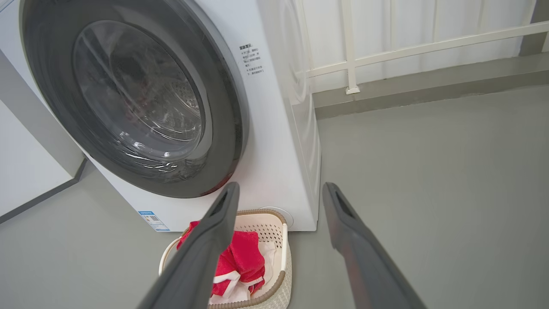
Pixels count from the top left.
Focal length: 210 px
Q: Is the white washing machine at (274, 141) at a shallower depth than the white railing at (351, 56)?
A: Yes
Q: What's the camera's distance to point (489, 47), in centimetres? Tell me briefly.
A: In this image, the depth of point (489, 47) is roughly 113.0 centimetres.
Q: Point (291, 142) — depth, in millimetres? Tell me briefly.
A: The camera is separated from point (291, 142) by 459 millimetres.
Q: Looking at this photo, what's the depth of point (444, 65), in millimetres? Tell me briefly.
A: Measured from the camera, point (444, 65) is 1235 millimetres away.
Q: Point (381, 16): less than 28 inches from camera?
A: No
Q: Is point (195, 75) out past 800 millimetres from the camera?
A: No
